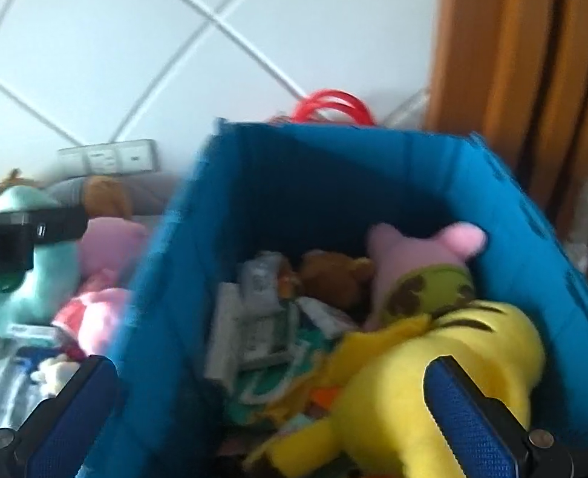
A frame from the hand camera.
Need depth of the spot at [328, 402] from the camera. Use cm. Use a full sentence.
The range from the camera to the spot at [328, 402] is 36.1cm.
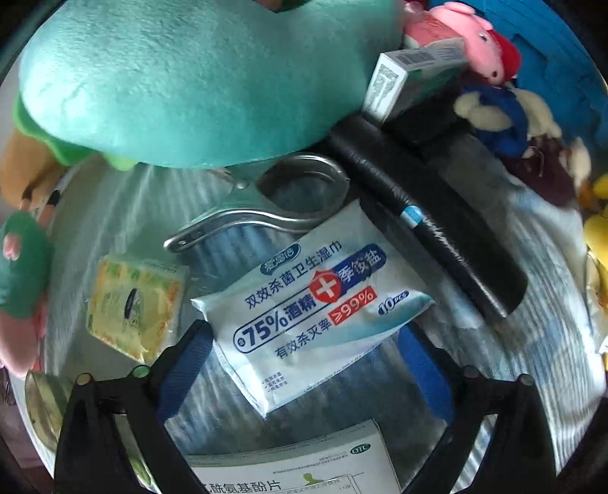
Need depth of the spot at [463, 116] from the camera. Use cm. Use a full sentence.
The range from the camera to the spot at [463, 116] is 11.2cm.
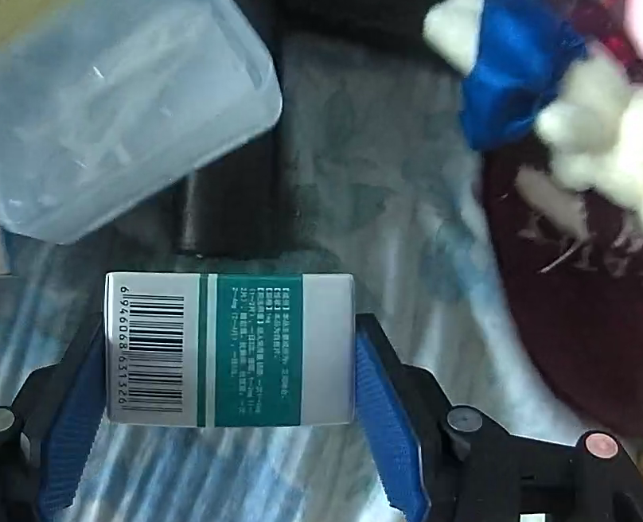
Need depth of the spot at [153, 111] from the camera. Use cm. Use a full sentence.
The range from the camera to the spot at [153, 111] is 13.1cm.
